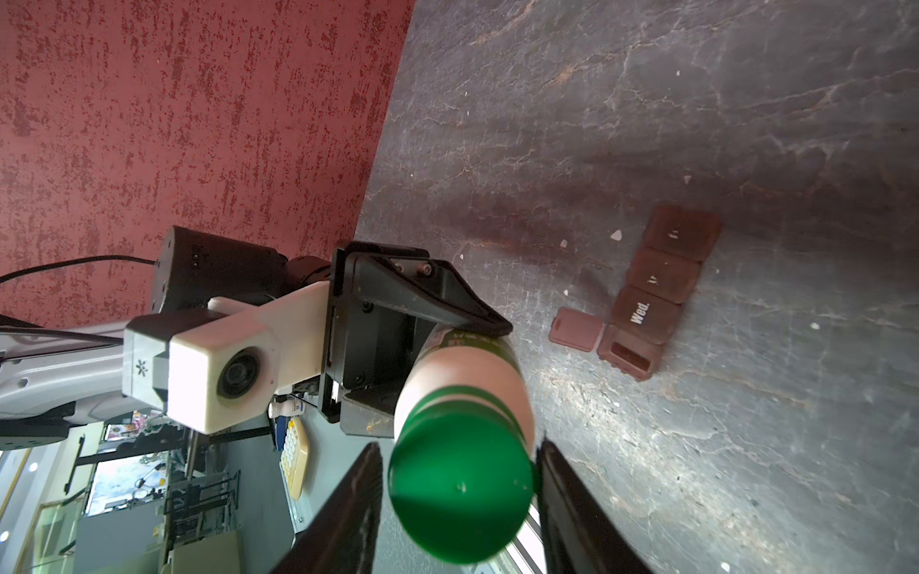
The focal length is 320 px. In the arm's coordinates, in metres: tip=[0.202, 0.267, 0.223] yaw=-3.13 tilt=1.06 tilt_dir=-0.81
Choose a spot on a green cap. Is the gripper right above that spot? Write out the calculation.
Green cap: at (461, 467)
Where the gripper would land: (450, 463)
Offset right in the picture ≈ 0.013 m
Offset up in the picture ≈ 0.003 m
Picture right, in the arm's axes = (cos(yaw), sin(yaw)) = (cos(-3.13), sin(-3.13)) = (-1.000, -0.012)
Picture up, in the arm's axes = (-sin(yaw), cos(yaw)) = (0.012, -1.000)
Move = offset right × picture right + offset up × picture up = 0.013 × (-1.000, -0.012) + 0.003 × (0.012, -1.000) = (-0.013, -0.003) m
Goal = tip + move = (0.202, 0.267) + (-0.013, -0.003) = (0.189, 0.264) m
Length of the move = √((-0.013)² + (-0.003)²) = 0.013 m
Lined up (within 0.02 m)? 0.013 < 0.02, so yes
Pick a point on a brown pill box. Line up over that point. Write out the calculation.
Brown pill box: at (662, 273)
Where the gripper would land: (450, 463)
Offset right in the picture ≈ 0.008 m
Offset up in the picture ≈ 0.081 m
Picture right, in the arm's axes = (cos(yaw), sin(yaw)) = (cos(-3.13), sin(-3.13)) = (-1.000, -0.012)
Picture up, in the arm's axes = (-sin(yaw), cos(yaw)) = (0.012, -1.000)
Move = offset right × picture right + offset up × picture up = 0.008 × (-1.000, -0.012) + 0.081 × (0.012, -1.000) = (-0.007, -0.081) m
Goal = tip + move = (0.202, 0.267) + (-0.007, -0.081) = (0.195, 0.186) m
Length of the move = √((-0.007)² + (-0.081)²) = 0.081 m
Lined up before moving (within 0.02 m)? 0.081 ≥ 0.02, so no
